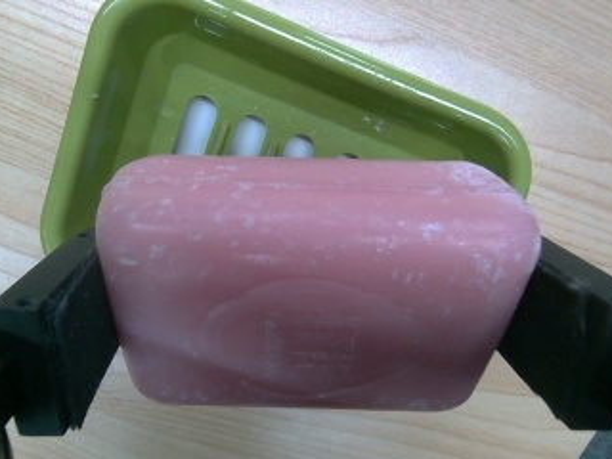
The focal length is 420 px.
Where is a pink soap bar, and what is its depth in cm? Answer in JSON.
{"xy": [318, 278], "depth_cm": 6.6}
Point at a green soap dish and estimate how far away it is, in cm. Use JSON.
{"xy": [182, 52], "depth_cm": 12.6}
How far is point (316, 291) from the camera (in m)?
0.068
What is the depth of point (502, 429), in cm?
17.9
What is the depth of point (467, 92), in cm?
14.6
